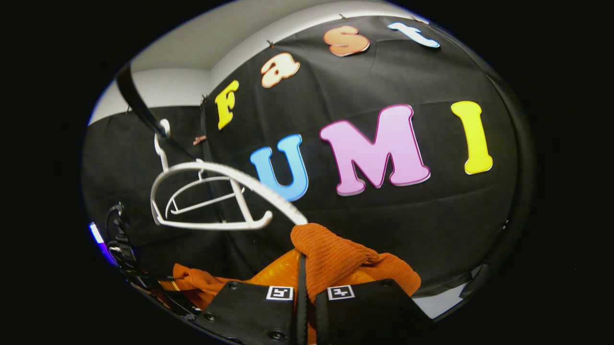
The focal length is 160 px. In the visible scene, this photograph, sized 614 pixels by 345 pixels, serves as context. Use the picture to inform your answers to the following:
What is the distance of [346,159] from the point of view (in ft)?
1.68

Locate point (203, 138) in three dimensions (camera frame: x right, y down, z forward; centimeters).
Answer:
(-77.0, -31.9, 90.7)

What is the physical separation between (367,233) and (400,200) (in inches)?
7.48

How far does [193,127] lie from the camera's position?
876mm

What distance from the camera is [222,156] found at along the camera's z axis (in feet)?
2.76

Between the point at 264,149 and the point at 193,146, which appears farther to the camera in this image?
the point at 193,146

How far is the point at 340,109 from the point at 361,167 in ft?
0.80

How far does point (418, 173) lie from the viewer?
0.39 metres

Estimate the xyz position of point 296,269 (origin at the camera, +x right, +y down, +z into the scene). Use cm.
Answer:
(-0.8, 7.4, 9.0)

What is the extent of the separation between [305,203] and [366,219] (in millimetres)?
255

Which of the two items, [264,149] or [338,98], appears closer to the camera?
[338,98]

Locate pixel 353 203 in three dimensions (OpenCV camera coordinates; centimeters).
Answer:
(16.3, 11.2, 52.6)

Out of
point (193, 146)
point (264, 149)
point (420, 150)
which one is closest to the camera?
point (420, 150)

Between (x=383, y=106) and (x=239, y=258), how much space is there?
124.8cm

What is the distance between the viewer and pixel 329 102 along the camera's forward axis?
19.44 inches

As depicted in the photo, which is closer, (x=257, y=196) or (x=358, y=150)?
(x=358, y=150)

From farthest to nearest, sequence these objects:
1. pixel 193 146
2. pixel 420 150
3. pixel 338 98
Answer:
pixel 193 146
pixel 338 98
pixel 420 150

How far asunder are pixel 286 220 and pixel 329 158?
1.267ft

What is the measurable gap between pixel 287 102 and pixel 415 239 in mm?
796

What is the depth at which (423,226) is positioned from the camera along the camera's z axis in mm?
394

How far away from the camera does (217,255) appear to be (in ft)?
2.59

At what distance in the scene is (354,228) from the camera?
0.54m

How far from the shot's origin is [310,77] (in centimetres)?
50.5
